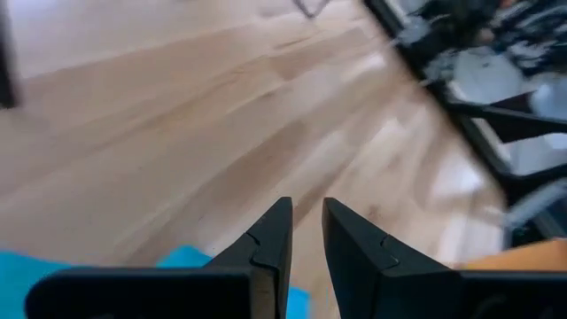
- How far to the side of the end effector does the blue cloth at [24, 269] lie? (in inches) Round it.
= left 6
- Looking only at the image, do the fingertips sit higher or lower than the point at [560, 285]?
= higher
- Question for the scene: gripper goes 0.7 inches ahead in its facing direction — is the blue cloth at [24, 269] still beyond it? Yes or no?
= yes
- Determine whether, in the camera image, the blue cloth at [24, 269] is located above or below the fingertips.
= below
